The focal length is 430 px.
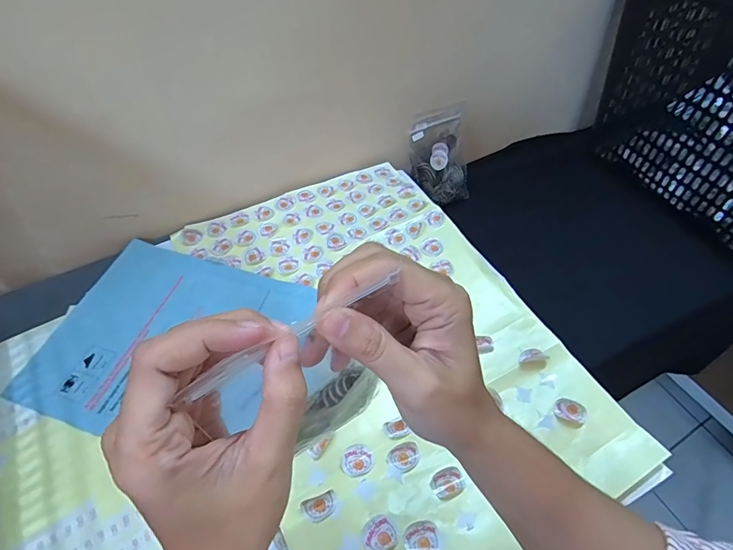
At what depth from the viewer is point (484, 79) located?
2.994 ft

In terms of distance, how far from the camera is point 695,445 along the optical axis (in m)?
1.368

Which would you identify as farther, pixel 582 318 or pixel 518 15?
pixel 582 318

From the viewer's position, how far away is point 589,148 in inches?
32.48

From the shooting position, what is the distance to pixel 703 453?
134.9 cm

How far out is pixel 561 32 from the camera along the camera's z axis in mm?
771

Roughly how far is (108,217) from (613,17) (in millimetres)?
793

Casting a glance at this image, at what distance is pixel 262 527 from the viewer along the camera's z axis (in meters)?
0.165

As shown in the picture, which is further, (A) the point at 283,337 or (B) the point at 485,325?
(B) the point at 485,325

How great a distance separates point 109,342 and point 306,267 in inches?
8.75

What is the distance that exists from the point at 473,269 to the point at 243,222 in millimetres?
300

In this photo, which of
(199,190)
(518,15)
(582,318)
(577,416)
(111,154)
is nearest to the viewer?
(577,416)

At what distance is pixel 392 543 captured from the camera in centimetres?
33.3

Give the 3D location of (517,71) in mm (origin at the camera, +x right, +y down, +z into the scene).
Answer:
(307, -415, 869)

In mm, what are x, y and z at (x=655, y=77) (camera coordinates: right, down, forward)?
(419, -286, 622)

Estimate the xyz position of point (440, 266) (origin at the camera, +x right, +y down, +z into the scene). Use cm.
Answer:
(8.8, -1.0, 51.3)

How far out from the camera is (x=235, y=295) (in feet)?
1.563

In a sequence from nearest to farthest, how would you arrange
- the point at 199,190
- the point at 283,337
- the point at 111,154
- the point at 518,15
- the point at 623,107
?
the point at 283,337 < the point at 111,154 < the point at 199,190 < the point at 623,107 < the point at 518,15

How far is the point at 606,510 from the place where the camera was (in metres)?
0.254

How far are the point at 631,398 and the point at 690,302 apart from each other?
3.089 ft

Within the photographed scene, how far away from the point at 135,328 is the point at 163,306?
0.036 m

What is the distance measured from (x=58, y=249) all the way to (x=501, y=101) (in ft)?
2.790
